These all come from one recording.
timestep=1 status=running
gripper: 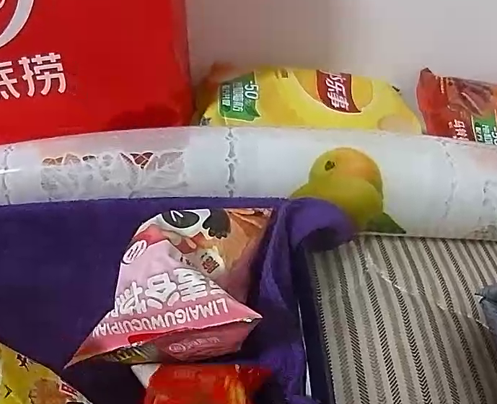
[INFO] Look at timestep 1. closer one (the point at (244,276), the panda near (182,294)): panda near (182,294)
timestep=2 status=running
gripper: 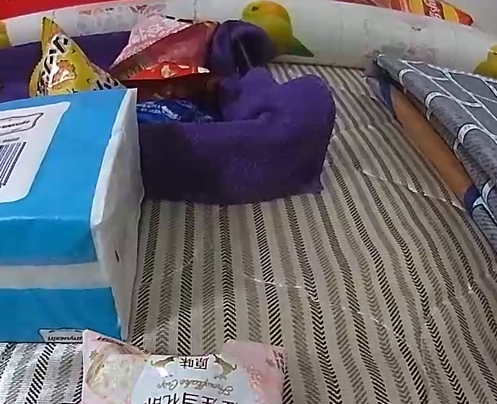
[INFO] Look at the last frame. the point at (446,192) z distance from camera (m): 0.238
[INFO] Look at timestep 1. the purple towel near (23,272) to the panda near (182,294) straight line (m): 0.121
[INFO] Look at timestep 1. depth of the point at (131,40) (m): 0.234
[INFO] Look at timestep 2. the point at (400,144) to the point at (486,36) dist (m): 0.234
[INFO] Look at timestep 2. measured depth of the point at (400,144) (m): 0.281
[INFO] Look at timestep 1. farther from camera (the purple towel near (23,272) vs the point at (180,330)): purple towel near (23,272)
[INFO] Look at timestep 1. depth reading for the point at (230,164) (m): 0.225
